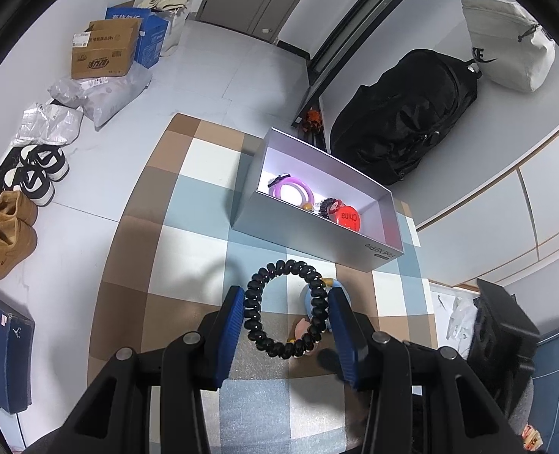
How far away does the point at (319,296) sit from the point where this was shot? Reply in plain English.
The camera is 11.7 cm from the point at (319,296).
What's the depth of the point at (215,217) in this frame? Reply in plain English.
22.5 cm.
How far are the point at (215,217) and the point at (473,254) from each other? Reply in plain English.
About 89.7 cm apart.
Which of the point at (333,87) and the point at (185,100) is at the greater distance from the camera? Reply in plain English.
Farther: the point at (333,87)
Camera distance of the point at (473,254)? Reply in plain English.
64.5 cm from the camera.
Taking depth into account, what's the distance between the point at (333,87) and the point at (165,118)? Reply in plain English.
Looks like 92.0 cm.
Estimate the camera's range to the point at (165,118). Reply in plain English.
That's 79.7 cm.
